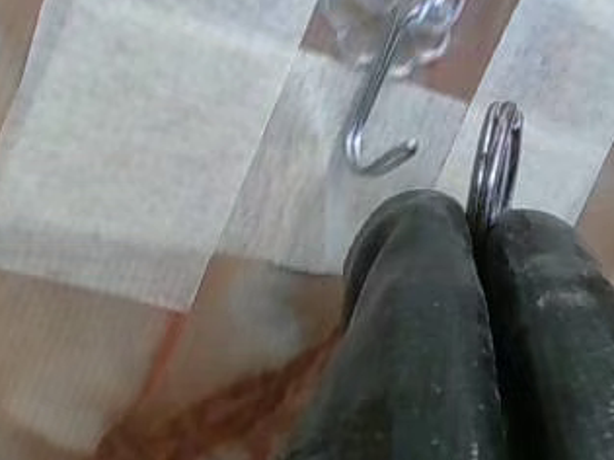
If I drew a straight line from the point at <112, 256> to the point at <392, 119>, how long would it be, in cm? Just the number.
4.8

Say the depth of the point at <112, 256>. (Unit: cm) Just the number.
11.7

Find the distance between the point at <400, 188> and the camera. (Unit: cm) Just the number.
13.2

